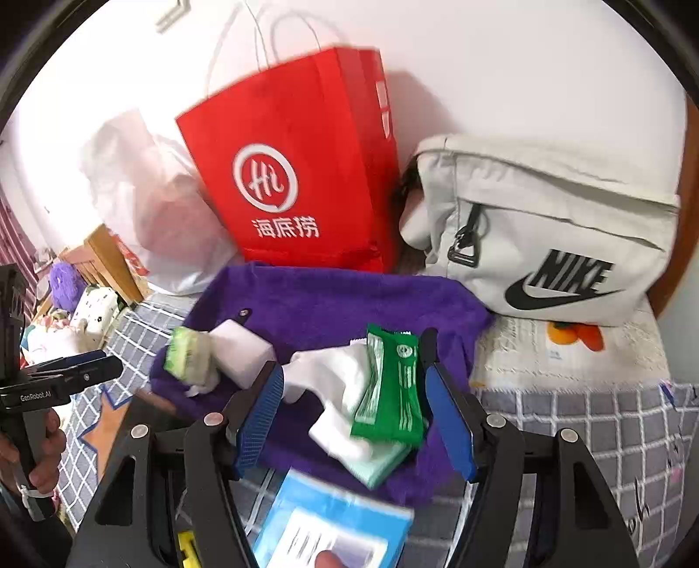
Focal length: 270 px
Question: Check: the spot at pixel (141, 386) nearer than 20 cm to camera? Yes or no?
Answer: no

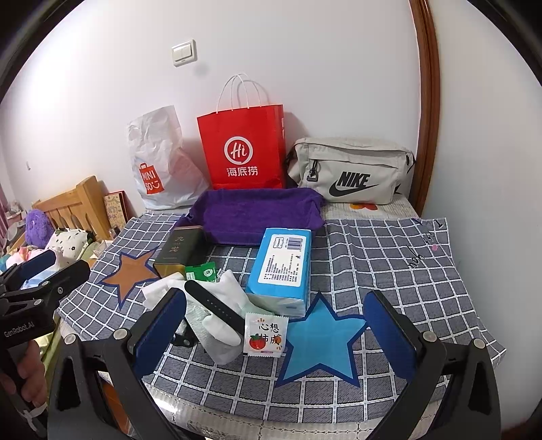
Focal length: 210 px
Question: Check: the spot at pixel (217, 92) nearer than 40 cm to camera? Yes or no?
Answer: no

